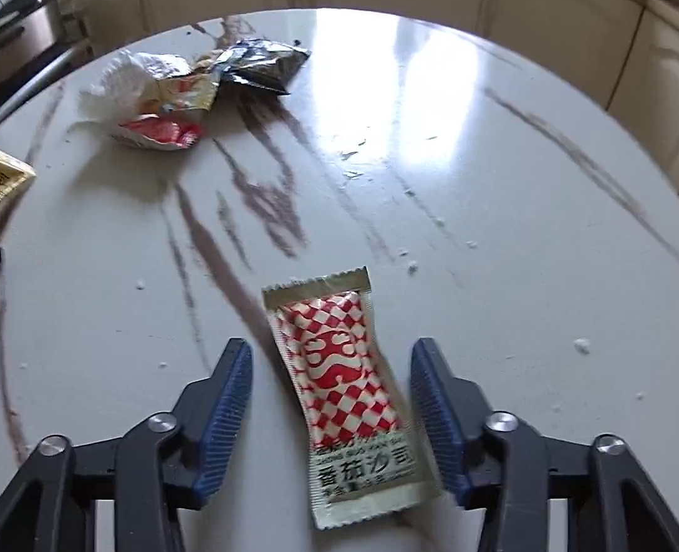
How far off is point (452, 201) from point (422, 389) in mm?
105

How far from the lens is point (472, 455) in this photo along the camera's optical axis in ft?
0.242

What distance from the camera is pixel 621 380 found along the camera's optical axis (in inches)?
4.97

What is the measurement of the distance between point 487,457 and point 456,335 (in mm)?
70

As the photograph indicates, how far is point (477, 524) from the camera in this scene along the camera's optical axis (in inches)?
3.99

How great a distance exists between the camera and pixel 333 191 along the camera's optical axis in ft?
0.603

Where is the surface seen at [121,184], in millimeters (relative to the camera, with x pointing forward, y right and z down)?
(189, -123, -50)

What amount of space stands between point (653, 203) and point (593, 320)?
12.1 cm

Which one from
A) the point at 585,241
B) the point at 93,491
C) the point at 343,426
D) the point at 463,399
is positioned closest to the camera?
the point at 93,491

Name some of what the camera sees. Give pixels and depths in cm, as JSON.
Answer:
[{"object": "red-and-white checkered ketchup packet", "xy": [344, 382], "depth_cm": 12.4}]

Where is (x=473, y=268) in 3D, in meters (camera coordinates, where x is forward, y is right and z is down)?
(0.158, 0.057, -0.003)

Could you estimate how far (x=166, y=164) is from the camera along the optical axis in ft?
0.646

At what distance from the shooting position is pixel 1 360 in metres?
0.126

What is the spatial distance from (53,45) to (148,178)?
0.897 metres

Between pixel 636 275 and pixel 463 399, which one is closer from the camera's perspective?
pixel 463 399

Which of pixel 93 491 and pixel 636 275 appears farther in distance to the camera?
pixel 636 275

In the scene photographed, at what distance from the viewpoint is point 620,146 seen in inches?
8.57

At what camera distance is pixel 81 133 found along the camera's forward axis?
0.730ft
